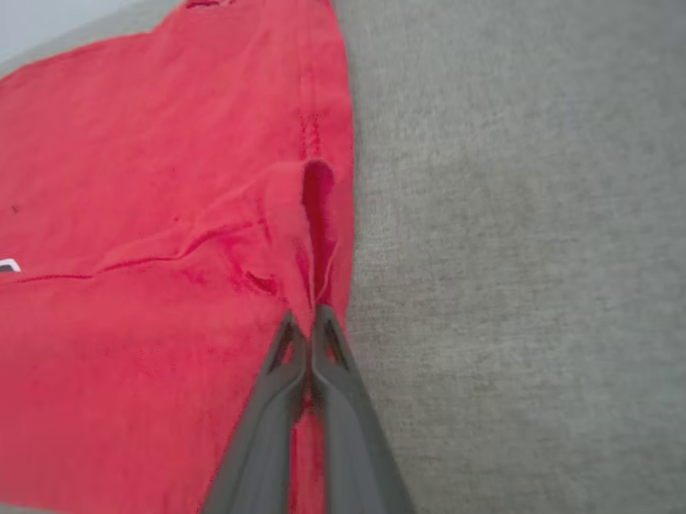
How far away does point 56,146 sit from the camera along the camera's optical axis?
0.158 m

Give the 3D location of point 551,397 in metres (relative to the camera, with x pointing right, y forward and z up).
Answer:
(0.056, 0.100, -0.038)

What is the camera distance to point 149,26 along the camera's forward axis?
0.201 m

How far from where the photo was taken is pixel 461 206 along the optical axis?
0.122 meters

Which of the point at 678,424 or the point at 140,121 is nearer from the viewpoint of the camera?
the point at 678,424

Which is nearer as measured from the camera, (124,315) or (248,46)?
(124,315)

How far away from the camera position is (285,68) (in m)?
0.148

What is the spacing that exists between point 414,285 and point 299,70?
0.101m

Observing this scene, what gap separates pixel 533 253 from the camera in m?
0.115

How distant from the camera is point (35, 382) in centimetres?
11.8

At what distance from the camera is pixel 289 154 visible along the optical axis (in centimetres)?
13.3

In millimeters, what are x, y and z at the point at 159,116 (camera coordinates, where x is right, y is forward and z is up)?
(-85, 154, 66)

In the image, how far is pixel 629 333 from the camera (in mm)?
104

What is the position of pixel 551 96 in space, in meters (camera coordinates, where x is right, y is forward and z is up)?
(0.076, 0.135, 0.059)

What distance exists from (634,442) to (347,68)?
0.158 metres

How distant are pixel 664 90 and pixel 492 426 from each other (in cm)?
13.3

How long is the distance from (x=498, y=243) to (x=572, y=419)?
0.170 feet

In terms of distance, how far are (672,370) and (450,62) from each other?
12.7cm

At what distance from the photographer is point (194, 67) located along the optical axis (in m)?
0.163

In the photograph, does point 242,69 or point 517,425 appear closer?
point 517,425

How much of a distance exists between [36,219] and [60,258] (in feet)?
0.095
